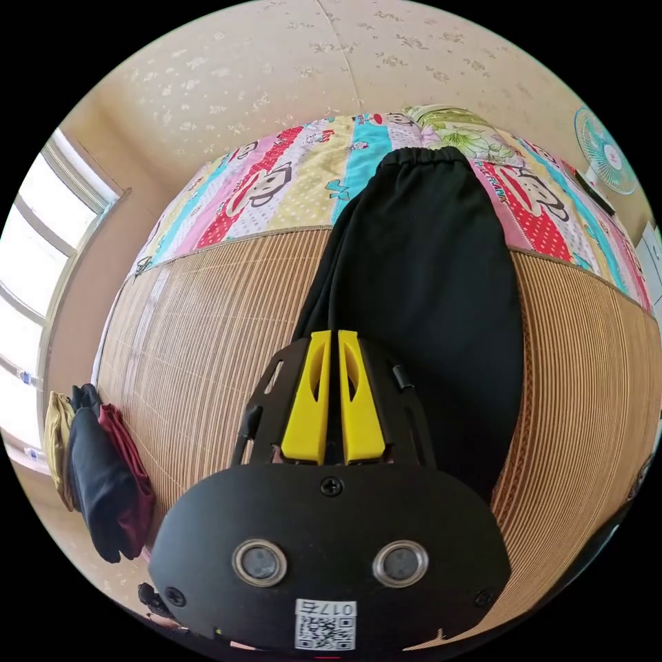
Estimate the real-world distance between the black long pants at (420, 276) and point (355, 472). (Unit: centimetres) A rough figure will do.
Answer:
roughly 16cm
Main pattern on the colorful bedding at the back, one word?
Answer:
Stripes
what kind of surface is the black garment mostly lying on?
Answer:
It's mostly lying on a tan slatted mat that looks like bamboo, on a bed.
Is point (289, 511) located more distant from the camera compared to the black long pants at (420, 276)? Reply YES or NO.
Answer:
NO
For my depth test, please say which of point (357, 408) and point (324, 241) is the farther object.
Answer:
point (324, 241)
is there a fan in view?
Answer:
Yes, there's a teal fan on the right.
